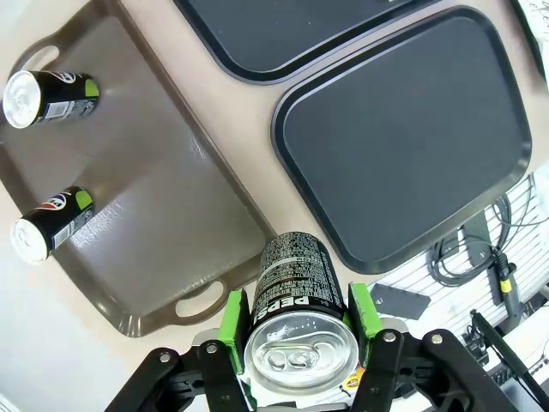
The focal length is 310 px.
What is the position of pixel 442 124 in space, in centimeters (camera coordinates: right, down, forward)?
(20.1, -12.0, 33.7)

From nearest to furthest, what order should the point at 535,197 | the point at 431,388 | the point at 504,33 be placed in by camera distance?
the point at 431,388, the point at 504,33, the point at 535,197

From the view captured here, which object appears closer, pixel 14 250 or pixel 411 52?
pixel 411 52

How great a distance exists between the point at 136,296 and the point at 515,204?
754 mm

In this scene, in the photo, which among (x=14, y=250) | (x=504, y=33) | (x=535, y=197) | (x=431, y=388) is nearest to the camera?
(x=431, y=388)

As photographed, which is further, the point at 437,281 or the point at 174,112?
the point at 437,281

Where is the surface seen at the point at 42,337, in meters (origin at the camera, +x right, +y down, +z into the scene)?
(-0.465, 0.227, 0.447)

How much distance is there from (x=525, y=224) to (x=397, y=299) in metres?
0.369

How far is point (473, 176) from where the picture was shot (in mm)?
366

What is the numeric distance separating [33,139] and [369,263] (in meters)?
0.483

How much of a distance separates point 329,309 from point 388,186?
283 mm

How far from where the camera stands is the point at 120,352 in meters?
0.459

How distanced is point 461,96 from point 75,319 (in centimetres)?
67.1

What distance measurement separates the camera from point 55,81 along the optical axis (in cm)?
20.9

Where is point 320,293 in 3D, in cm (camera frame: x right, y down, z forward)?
(1.7, 3.0, 12.8)

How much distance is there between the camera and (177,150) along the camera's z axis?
0.330 meters

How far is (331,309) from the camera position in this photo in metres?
0.118

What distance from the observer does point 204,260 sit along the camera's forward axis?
1.274 ft

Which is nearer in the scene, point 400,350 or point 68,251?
point 400,350

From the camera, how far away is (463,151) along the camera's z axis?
13.82 inches

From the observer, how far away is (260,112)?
0.323 m

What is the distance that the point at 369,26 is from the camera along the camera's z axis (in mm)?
288

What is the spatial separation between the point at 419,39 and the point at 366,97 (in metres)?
0.103
